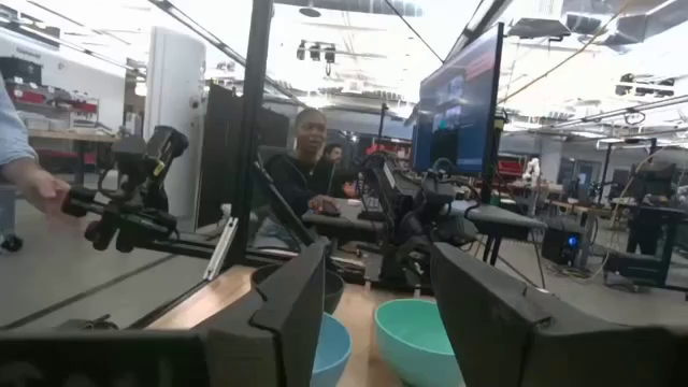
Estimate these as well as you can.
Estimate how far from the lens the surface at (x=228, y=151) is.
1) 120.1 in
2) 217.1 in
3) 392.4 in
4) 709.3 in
1

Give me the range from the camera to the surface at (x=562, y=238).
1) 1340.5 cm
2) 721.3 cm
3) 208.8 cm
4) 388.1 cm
4

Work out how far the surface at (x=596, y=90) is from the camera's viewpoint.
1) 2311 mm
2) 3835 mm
2

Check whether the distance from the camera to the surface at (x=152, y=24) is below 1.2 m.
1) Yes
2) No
2

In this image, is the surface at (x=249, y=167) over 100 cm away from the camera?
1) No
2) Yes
1

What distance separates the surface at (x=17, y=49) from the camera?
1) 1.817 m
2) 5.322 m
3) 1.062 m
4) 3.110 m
4

